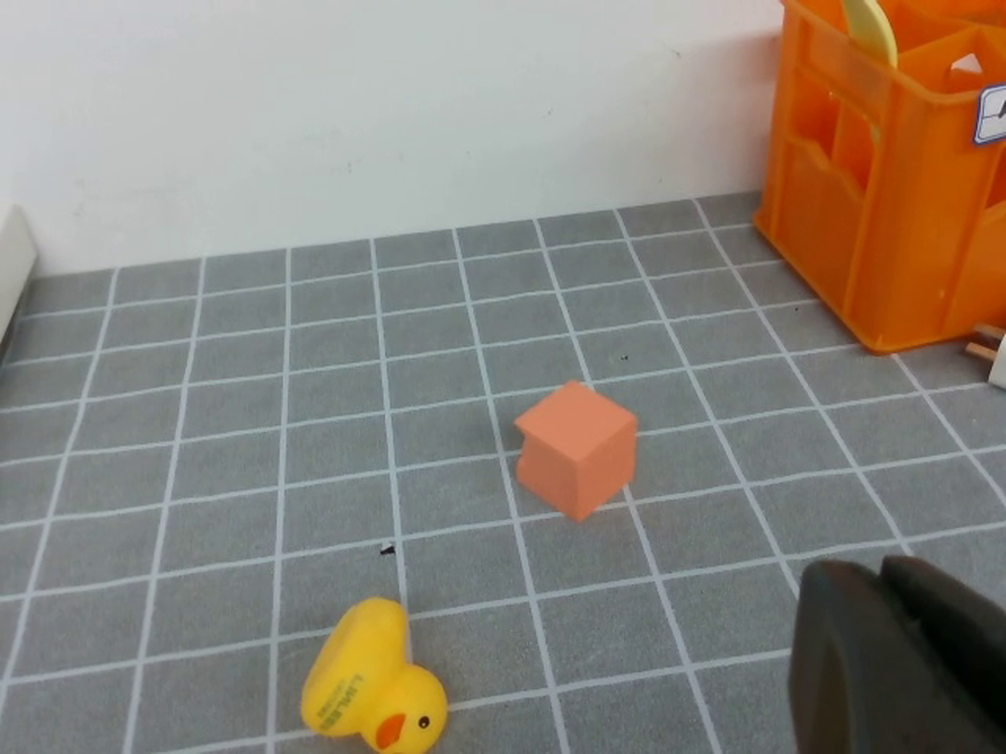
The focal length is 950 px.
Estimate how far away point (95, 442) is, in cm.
45.2
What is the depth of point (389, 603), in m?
0.326
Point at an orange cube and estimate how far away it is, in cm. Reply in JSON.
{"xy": [577, 456], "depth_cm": 37.1}
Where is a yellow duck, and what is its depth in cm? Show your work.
Location: (362, 687)
Edges: (320, 656), (444, 695)
Apparent size = sqrt((444 - 320)**2 + (695 - 656)**2) = 130 px
Physical size ~ 4.3 cm
Depth = focal length * physical size / apparent size = 950 * 4.3 / 130 = 31.4 cm
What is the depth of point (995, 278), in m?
0.440
